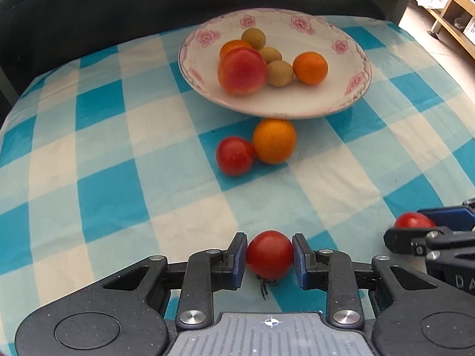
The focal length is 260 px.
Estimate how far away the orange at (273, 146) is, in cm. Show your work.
Real size ≈ 3.2 cm
Edges: (272, 164), (275, 119)
Size in pixels = √((275 − 272)² + (164 − 119)²) = 45 px
Distance = focal length × real size / size in pixels = 260 × 3.2 / 45 = 18.5 cm
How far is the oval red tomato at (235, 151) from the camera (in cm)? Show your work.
Real size ≈ 2.8 cm
Edges: (235, 136), (235, 176)
Size in pixels = 176 − 136 = 40 px
Distance = focal length × real size / size in pixels = 260 × 2.8 / 40 = 18.2 cm
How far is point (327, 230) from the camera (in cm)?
18.0
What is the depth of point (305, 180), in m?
0.197
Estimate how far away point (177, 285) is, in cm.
9.4
